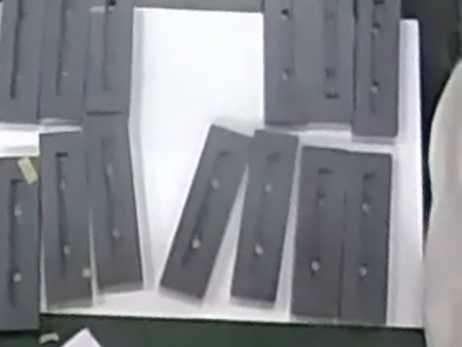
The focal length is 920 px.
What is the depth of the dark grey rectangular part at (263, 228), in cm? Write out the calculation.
Edges: (276, 132), (253, 303)
True size ≈ 11.3 cm
Size in pixels = √((276 - 253)² + (303 - 132)²) = 173 px
Distance from the camera = focal length × true size / size in pixels = 920 × 11.3 / 173 = 60.1 cm
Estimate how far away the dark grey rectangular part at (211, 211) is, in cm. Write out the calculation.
Edges: (234, 130), (179, 295)
True size ≈ 11.5 cm
Size in pixels = √((234 - 179)² + (295 - 130)²) = 174 px
Distance from the camera = focal length × true size / size in pixels = 920 × 11.5 / 174 = 60.8 cm
